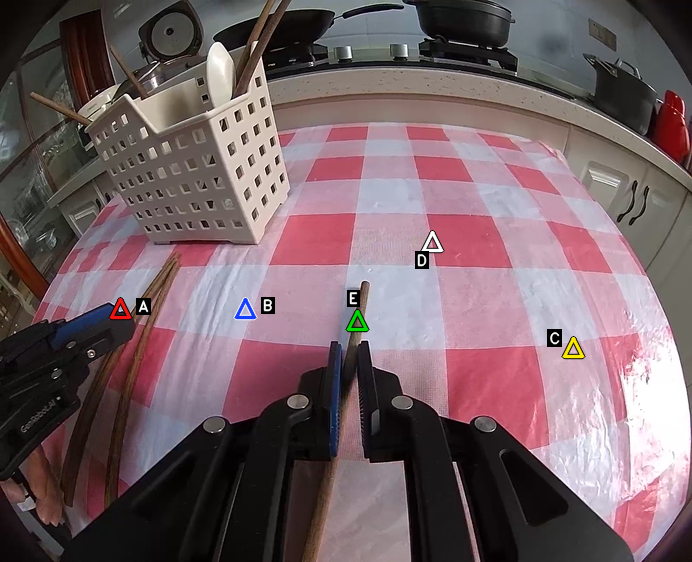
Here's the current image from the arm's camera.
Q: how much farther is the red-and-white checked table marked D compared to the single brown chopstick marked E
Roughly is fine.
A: about 0.04 m
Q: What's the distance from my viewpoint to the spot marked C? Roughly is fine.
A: about 0.11 m
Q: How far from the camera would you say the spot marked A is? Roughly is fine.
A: about 0.17 m
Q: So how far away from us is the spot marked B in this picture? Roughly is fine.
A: about 0.16 m
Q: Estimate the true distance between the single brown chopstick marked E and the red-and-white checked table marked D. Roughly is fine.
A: about 0.08 m
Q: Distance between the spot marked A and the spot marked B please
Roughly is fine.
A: about 0.14 m
